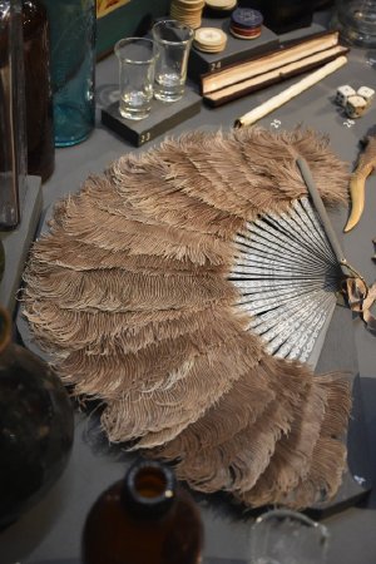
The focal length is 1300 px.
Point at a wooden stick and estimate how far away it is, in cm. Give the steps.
Pixel: (290, 93)
Edges: (236, 127), (346, 58)
Apparent size = √((346 − 236)² + (127 − 58)²) = 130 px
Real size ≈ 14.2 cm
Depth = focal length × real size ÷ apparent size = 1300 × 14.2 ÷ 130 = 142.0 cm
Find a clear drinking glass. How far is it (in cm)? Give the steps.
Pixel: (135, 75)
Edges: (135, 38), (135, 118)
Apparent size = 118 − 38 = 80 px
Real size ≈ 8.3 cm
Depth = focal length × real size ÷ apparent size = 1300 × 8.3 ÷ 80 = 134.9 cm
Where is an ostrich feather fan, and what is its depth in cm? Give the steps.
Pixel: (193, 312)
Edges: (144, 154), (257, 504)
Apparent size = √((257 − 144)² + (504 − 154)²) = 368 px
Real size ≈ 31.9 cm
Depth = focal length × real size ÷ apparent size = 1300 × 31.9 ÷ 368 = 112.7 cm
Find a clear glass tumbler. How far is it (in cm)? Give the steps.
Pixel: (171, 59)
Edges: (168, 100), (173, 20)
Apparent size = √((173 − 168)² + (100 − 20)²) = 80 px
Real size ≈ 8.5 cm
Depth = focal length × real size ÷ apparent size = 1300 × 8.5 ÷ 80 = 138.1 cm
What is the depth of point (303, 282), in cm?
119.0
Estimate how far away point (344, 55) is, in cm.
150.6
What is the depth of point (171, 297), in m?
1.145
